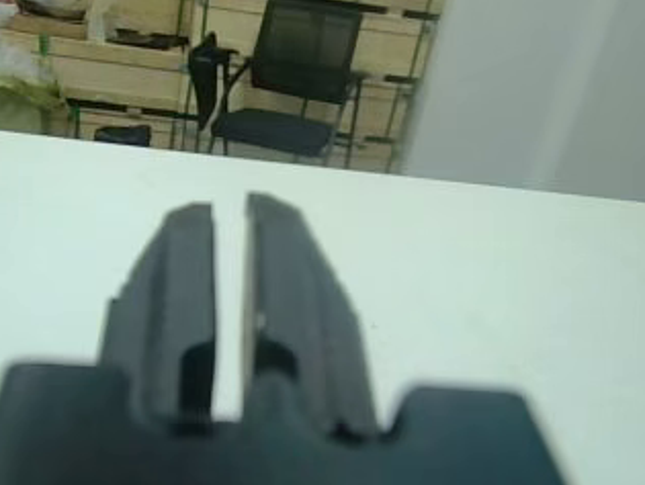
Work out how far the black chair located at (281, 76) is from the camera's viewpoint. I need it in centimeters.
roughly 242.9 cm
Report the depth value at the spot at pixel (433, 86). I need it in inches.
roughly 107.3 in
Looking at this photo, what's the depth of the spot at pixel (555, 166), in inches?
roughly 112.5 in
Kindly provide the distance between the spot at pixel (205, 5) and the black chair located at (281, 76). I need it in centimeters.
roughly 52.2 cm
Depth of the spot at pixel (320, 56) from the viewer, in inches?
roughly 95.0 in
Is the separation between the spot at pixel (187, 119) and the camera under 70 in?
no
